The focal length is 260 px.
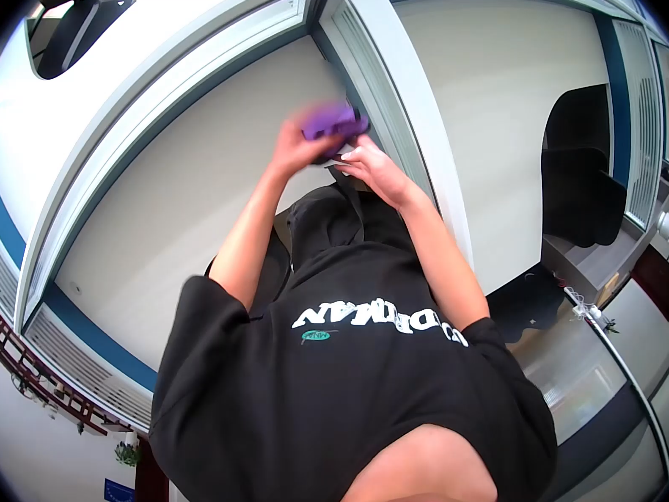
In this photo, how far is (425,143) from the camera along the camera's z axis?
331mm

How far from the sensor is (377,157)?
32.1 centimetres

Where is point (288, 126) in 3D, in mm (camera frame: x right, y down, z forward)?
(-72, -192, 363)

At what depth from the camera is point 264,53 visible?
0.479m

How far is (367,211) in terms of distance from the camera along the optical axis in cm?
47.0

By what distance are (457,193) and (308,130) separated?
0.252m

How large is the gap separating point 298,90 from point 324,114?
1.001ft

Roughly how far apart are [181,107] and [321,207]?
425mm

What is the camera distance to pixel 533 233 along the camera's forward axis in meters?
0.959

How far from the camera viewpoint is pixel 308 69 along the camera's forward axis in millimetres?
533

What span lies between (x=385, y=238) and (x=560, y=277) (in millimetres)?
2296

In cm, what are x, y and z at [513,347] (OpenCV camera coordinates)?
(152.1, 80.7, 171.1)

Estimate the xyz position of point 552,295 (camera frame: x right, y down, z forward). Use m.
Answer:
(1.920, 0.375, 1.663)

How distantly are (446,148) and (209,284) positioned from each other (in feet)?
1.289

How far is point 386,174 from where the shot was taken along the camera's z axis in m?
0.324

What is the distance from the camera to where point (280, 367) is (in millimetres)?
201

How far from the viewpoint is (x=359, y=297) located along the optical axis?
0.941 feet

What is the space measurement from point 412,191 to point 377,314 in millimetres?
178
